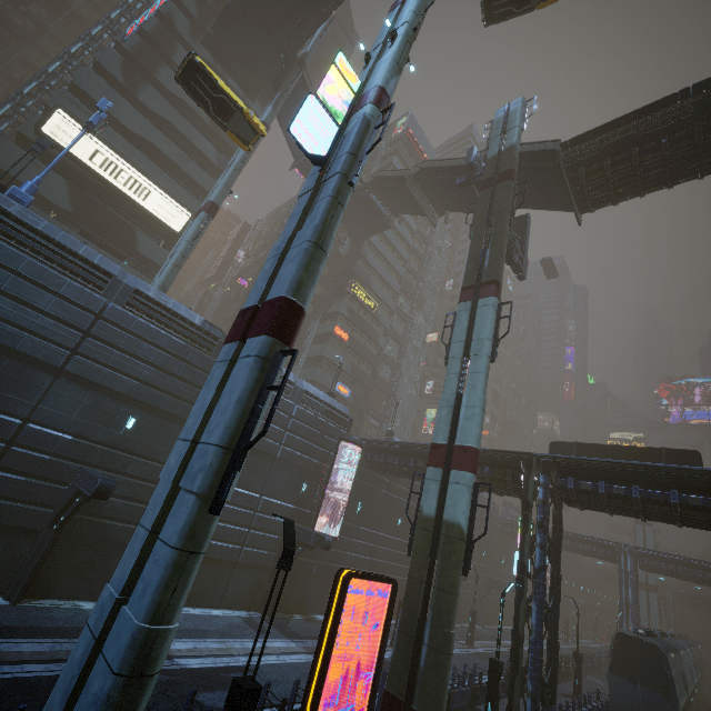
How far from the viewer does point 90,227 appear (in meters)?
27.1

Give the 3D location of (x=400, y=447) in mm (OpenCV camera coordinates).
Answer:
(3318, 6760, 26219)

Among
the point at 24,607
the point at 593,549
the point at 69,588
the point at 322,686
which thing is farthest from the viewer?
the point at 593,549

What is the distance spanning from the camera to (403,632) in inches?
518

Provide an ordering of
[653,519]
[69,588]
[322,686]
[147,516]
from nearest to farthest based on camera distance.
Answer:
1. [147,516]
2. [322,686]
3. [69,588]
4. [653,519]

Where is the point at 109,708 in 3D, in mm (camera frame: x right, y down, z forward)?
(-3669, 5259, 5301)

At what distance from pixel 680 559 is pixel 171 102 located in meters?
65.3

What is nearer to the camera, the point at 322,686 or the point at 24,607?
the point at 322,686

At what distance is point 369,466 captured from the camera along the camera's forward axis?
27.8 meters

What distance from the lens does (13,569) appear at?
13.7 m

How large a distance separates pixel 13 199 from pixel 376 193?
106 ft

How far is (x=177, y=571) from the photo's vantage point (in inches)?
242

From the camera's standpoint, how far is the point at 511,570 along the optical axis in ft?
156

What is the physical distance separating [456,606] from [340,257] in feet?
133

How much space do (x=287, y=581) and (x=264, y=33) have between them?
4354cm

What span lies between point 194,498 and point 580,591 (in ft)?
301

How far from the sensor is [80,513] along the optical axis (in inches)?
604

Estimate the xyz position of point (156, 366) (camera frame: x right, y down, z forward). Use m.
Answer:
(-10.04, 0.53, 17.91)

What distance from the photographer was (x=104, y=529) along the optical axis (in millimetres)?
15750

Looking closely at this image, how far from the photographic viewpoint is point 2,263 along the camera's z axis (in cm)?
1414

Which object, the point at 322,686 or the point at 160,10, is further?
the point at 160,10

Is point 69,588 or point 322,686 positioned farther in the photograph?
point 69,588

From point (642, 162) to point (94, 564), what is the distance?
1353 inches
